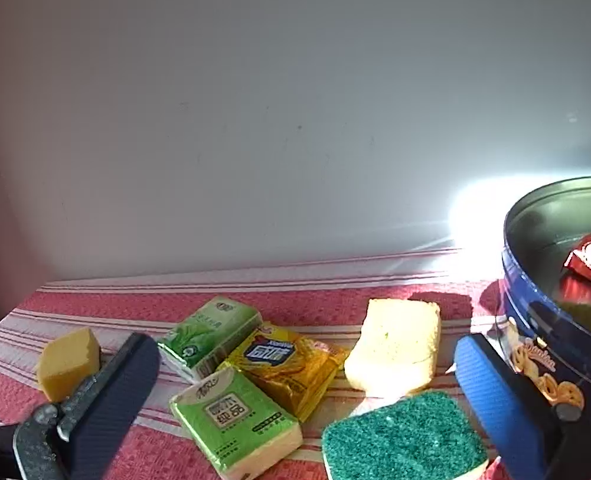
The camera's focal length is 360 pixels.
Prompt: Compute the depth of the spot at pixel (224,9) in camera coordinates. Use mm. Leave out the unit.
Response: 297

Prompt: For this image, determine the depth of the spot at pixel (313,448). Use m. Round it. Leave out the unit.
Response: 0.18

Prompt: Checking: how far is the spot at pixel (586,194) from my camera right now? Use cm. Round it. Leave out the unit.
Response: 26

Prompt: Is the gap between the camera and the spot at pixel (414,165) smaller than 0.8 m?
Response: yes

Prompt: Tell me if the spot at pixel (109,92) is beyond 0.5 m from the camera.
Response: no

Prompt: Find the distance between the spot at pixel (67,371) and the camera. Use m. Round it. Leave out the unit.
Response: 0.23

